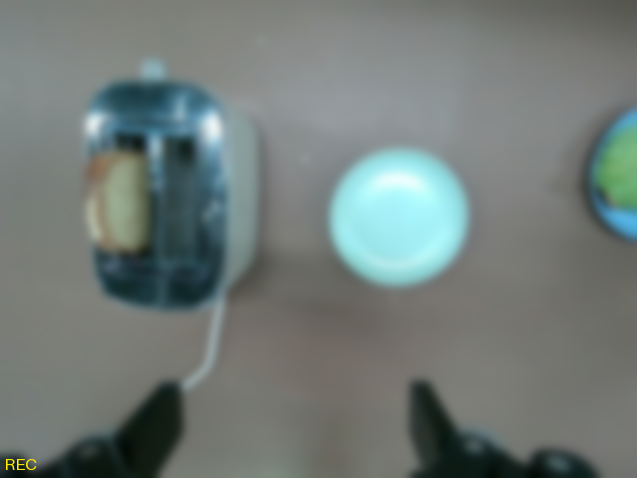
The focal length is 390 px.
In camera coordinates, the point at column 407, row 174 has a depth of 22.1 inches.
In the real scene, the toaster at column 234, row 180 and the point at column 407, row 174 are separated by 10.3 inches, point to point.
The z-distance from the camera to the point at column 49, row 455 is 26.7 inches.
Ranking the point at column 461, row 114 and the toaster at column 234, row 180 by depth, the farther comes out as the point at column 461, row 114.
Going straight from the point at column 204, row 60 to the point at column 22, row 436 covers 28.0 inches.
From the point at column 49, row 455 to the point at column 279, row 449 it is 16.1 inches.
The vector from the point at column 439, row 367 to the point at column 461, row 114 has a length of 15.4 inches.
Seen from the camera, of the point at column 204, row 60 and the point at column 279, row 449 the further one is the point at column 279, row 449.
